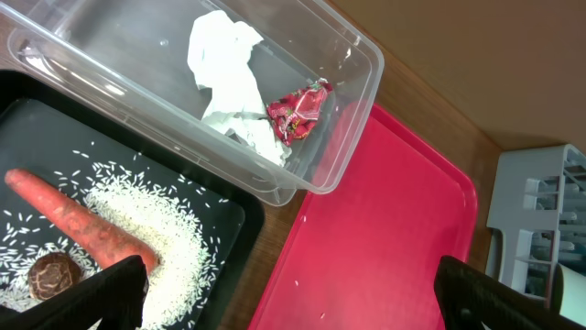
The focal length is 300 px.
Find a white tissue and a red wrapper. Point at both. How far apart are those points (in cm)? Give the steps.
White tissue: pixel (222, 39), depth ≈ 32.5 cm
Red wrapper: pixel (294, 113), depth ≈ 36.2 cm
Offset in the image plane ≈ 10.8 cm
Depth offset = 36.2 − 32.5 = 3.7 cm
Distance = √(offset in the image plane² + depth offset²) = √(10.8² + 3.7²) = 11.4 cm
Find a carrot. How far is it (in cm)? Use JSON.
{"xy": [108, 243], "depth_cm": 25.7}
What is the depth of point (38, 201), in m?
0.251
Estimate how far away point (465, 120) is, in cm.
55.0
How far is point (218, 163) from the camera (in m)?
0.333
